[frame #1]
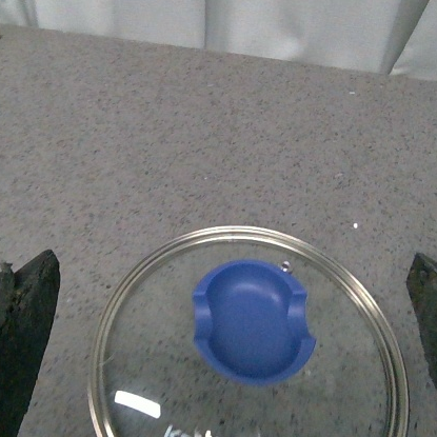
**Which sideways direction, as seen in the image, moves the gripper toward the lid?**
left

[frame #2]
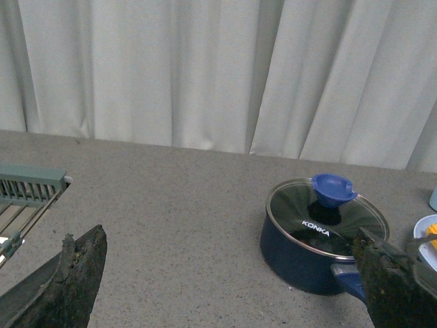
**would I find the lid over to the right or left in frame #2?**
right

